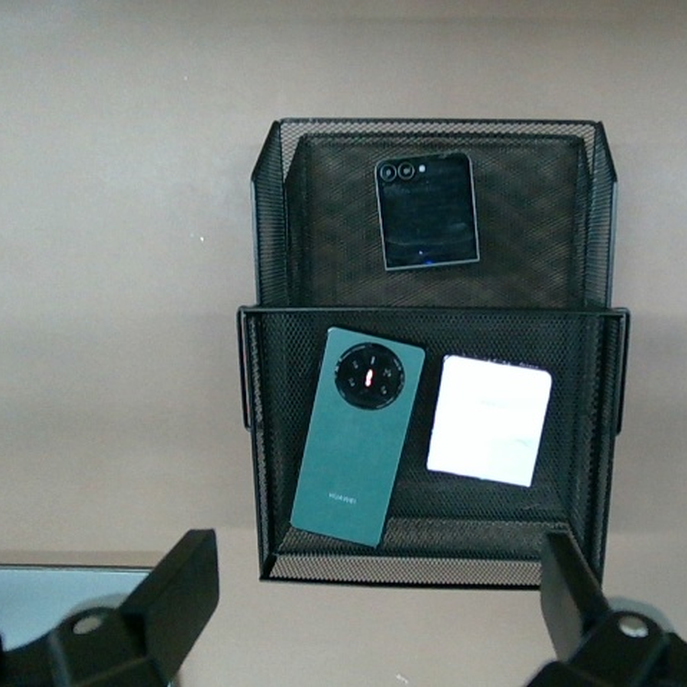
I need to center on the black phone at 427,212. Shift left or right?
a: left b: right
b
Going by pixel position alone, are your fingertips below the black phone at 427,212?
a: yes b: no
a
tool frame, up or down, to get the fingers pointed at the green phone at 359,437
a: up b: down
b
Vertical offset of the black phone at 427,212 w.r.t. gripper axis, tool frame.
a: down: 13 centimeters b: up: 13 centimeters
b
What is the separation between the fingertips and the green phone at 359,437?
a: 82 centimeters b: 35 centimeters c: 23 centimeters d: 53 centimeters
c
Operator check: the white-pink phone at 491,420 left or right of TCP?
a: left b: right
b
